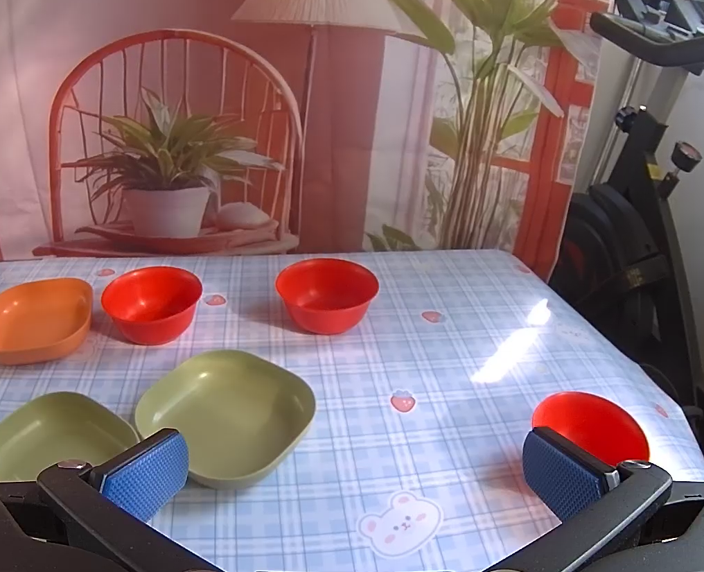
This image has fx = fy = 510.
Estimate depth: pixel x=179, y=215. 81.3 centimetres
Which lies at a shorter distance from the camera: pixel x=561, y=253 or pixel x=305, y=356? pixel x=305, y=356
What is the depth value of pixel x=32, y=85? 64.8 centimetres
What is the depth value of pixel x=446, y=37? 73.5 centimetres
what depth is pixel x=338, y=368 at 54.8 centimetres
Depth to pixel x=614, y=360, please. 60.4 centimetres
